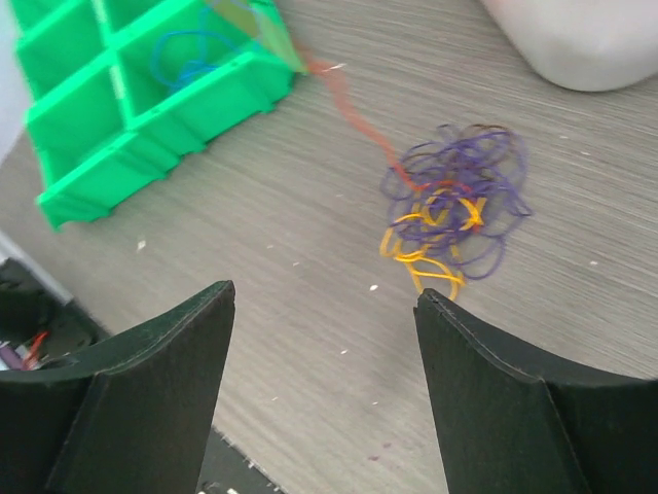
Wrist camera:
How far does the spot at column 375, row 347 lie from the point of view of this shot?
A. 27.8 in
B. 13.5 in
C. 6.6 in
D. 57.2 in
B. 13.5 in
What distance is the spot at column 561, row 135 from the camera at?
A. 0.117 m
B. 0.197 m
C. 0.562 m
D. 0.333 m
D. 0.333 m
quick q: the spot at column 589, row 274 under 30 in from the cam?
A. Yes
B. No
A. Yes
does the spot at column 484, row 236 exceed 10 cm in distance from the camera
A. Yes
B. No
A. Yes
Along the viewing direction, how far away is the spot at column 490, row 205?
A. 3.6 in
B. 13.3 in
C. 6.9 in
B. 13.3 in
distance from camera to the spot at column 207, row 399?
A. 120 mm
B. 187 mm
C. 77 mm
A. 120 mm
